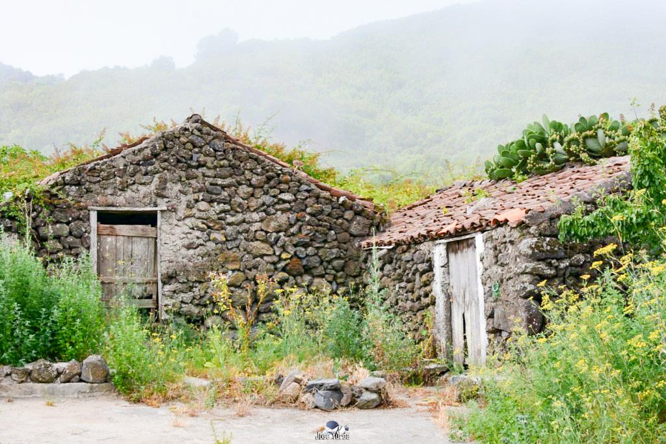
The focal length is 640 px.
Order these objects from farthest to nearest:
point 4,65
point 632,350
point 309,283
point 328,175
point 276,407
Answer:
point 4,65 > point 328,175 > point 309,283 > point 276,407 > point 632,350

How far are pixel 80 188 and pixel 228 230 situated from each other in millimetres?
2533

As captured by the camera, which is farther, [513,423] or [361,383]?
[361,383]

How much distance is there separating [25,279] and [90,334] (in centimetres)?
108

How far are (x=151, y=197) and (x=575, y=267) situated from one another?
22.7 feet

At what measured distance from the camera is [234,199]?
11273mm

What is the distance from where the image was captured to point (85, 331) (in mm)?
8211

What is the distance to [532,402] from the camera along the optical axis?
5.27 m

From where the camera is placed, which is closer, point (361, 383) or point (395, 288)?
point (361, 383)

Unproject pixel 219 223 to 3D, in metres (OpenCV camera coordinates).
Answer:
(-1.99, 0.03, 11.16)

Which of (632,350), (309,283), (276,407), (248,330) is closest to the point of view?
(632,350)

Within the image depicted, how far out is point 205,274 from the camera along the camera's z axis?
10.9 meters

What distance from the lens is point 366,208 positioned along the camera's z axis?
11.8 meters

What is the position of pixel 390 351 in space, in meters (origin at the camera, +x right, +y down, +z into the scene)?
(0.82, 1.85, 9.09)

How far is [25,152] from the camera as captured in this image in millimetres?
14859

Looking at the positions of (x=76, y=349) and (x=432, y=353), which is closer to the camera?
(x=76, y=349)

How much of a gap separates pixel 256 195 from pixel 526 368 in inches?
252

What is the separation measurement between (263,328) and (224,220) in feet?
6.64

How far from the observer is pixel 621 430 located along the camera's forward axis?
14.3ft

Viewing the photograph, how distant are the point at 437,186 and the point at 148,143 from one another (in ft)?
23.5

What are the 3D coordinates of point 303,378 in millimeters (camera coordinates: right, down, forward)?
(-356, 1876, 7641)

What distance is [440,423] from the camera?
6406mm

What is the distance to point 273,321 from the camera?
10.9 m
